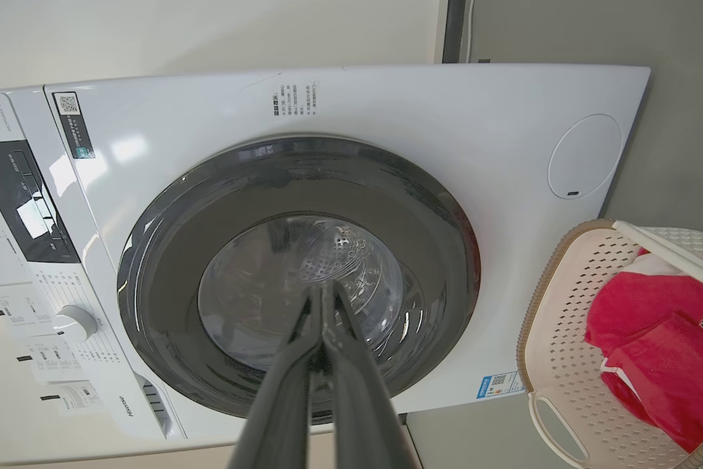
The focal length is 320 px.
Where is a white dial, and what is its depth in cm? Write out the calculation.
Position in the image: (76, 322)
Edges: (60, 310), (87, 337)
Span in pixels = sqrt((87 - 60)^2 + (337 - 310)^2) = 38 px
Real span: about 5.5 cm
Depth = focal length * real span / span in pixels = 320 * 5.5 / 38 = 46.3 cm
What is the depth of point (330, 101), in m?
0.337
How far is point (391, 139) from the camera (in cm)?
35.5
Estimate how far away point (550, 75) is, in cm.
33.0
